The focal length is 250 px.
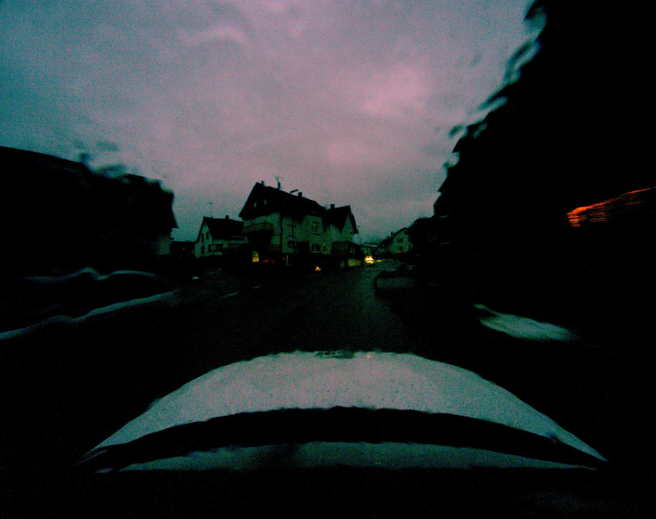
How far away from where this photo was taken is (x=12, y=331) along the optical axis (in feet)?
7.82

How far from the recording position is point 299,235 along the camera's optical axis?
33.8m

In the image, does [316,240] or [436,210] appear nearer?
[436,210]

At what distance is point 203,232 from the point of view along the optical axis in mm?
49741

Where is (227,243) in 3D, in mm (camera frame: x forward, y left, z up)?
(49397, 21132, 2968)

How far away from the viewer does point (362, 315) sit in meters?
6.66

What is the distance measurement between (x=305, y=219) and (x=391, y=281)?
863 inches

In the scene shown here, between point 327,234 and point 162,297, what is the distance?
35066mm

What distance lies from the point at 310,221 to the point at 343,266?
964 centimetres

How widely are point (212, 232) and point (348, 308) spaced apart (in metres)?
46.8

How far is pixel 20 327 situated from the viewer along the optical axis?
8.00ft

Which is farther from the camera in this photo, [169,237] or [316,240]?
[316,240]

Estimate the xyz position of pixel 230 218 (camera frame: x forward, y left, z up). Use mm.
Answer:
(53546, 22282, 8458)

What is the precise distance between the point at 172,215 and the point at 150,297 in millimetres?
20447

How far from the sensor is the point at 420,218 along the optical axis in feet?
142

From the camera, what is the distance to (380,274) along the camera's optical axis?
1982cm

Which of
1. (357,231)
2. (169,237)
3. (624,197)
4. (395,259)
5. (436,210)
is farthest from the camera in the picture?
(395,259)

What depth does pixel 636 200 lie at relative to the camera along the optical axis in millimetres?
6049

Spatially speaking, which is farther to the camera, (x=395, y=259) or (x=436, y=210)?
(x=395, y=259)

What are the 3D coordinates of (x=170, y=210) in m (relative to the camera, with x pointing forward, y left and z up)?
(21.25, 14.05, 4.09)

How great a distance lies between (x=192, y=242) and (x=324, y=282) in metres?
56.1

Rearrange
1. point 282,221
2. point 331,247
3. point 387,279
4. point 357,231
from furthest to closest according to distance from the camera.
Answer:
1. point 357,231
2. point 331,247
3. point 282,221
4. point 387,279

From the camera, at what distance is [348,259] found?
42.9 m
